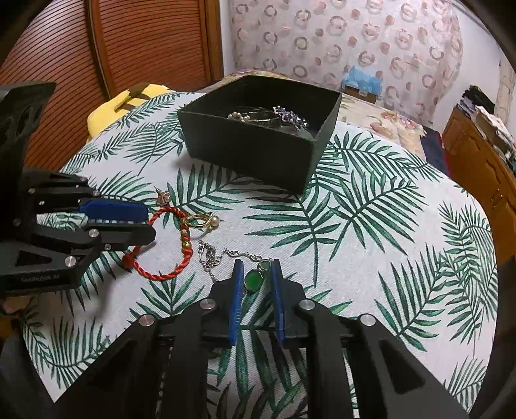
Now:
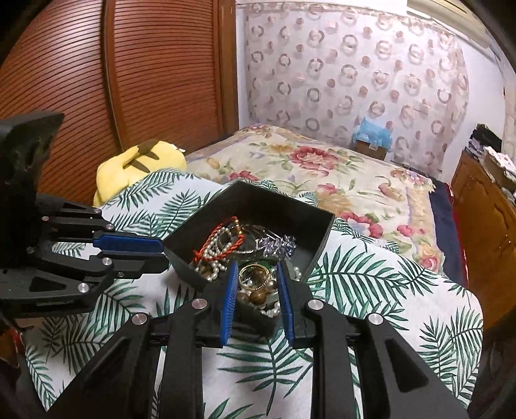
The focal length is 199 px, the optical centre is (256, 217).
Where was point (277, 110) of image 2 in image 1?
[264, 58]
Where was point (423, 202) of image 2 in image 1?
[415, 143]
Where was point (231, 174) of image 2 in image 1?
hidden
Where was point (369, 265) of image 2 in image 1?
[378, 147]
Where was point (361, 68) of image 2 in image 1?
[350, 20]
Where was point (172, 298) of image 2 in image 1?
[184, 176]
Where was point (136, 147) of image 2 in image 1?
[127, 91]
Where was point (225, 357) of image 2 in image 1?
[252, 220]
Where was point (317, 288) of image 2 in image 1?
[334, 158]
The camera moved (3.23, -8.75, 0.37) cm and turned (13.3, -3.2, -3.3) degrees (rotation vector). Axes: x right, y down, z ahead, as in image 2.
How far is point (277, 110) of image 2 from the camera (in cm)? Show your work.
Same point in image 1: (264, 58)
Lens distortion: too large to triangulate
Depth by eye: about 191.4 cm
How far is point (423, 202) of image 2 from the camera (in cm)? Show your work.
Same point in image 1: (415, 143)
Lens distortion: too large to triangulate
Depth by eye: about 75.6 cm
